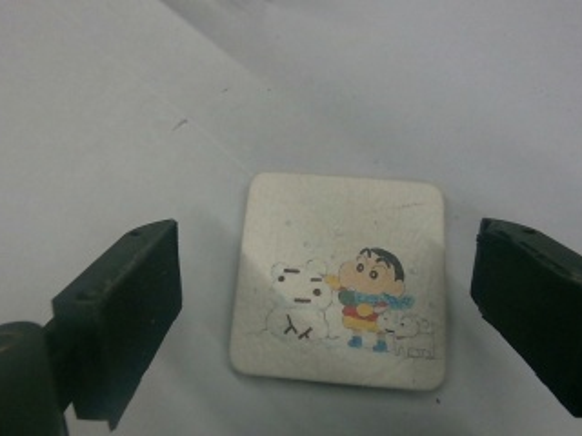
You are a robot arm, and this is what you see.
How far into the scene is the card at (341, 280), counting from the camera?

114 mm

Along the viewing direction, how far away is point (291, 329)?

111 mm

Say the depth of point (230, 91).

134 mm

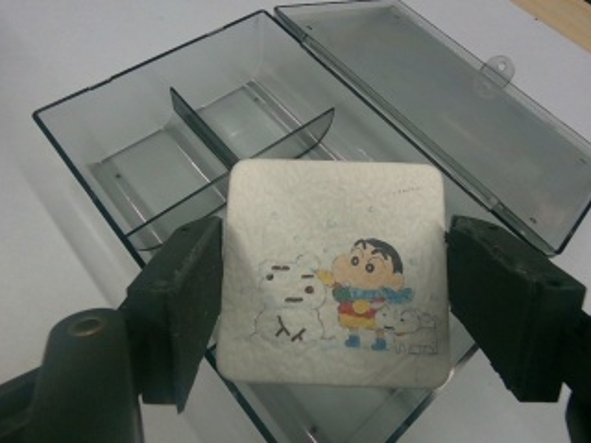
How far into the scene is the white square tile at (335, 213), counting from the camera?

98 mm

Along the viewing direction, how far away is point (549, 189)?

226 mm

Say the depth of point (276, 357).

90 mm

